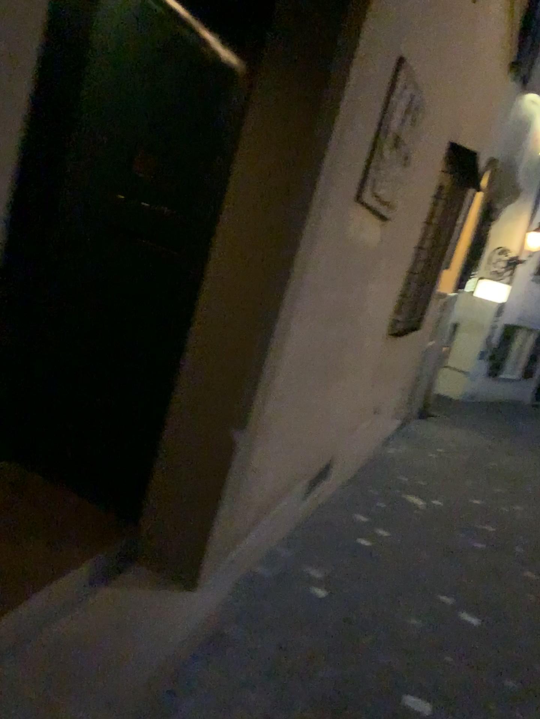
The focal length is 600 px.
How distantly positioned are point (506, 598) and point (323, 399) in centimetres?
186

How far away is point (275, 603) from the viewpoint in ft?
8.92

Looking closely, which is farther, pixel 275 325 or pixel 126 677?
pixel 275 325

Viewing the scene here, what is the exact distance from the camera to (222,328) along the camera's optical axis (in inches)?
82.2

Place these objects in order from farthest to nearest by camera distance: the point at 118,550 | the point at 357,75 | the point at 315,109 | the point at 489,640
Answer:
the point at 489,640
the point at 118,550
the point at 357,75
the point at 315,109

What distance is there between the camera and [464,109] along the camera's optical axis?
452cm

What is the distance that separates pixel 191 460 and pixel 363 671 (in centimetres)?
117

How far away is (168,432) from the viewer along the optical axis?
2.21m

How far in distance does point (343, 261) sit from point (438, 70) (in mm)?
1587

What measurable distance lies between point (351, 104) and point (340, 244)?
695 millimetres

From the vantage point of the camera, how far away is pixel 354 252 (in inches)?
120

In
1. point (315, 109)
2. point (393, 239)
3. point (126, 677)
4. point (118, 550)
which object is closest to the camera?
point (126, 677)

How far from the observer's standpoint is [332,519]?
425cm

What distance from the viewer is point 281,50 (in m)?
1.93

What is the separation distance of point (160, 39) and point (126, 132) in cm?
33

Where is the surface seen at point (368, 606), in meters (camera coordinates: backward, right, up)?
(-3.07, 0.51, -1.31)

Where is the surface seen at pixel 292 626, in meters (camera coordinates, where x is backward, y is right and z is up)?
(-2.58, 0.10, -1.19)

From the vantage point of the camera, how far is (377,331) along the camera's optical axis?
4566mm

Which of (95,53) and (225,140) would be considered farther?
(95,53)

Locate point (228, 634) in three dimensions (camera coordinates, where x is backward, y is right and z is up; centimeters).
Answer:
(-234, -16, -111)

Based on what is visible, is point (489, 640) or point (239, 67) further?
point (489, 640)

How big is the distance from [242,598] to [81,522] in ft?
2.79

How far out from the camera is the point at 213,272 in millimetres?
2078
